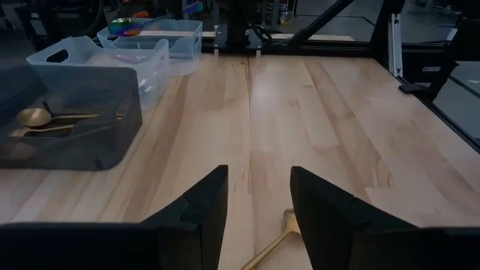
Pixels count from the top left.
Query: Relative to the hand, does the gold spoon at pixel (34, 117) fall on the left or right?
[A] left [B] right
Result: [A]
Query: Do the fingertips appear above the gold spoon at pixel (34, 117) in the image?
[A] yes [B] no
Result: [B]
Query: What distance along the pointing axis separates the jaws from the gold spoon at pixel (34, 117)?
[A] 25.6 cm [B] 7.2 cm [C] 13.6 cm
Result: [A]
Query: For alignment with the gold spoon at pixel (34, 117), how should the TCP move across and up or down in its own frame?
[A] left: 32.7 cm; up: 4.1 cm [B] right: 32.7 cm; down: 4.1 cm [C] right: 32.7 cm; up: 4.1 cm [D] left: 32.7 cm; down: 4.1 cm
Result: [D]
